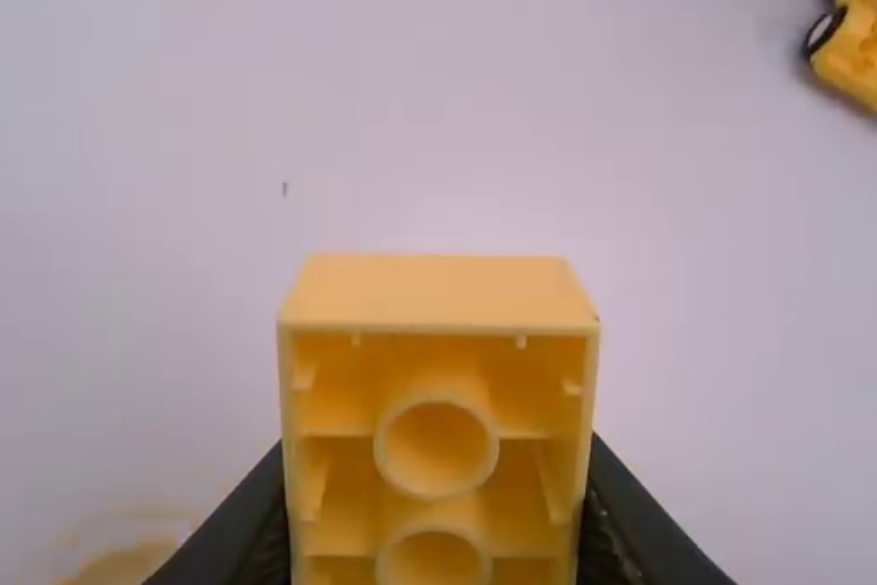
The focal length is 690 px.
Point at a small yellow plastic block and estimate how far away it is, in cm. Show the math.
Pixel: (438, 376)
Edges: (283, 443), (589, 443)
Apparent span = 589 - 283 = 306 px
True span: about 3.2 cm
Distance = focal length * true span / apparent span = 690 * 3.2 / 306 = 7.2 cm
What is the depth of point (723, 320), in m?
0.281
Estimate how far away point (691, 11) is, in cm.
34.0
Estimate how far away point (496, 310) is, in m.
0.071
